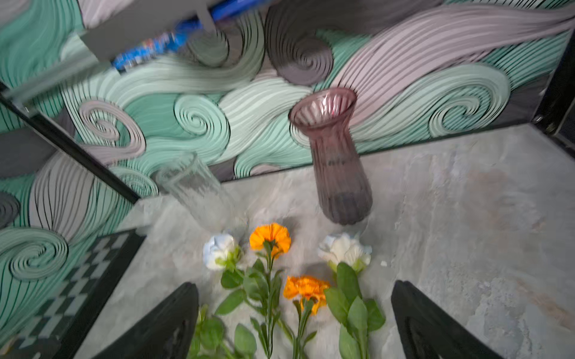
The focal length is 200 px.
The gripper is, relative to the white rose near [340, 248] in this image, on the left.
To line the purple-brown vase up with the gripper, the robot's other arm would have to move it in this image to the left.
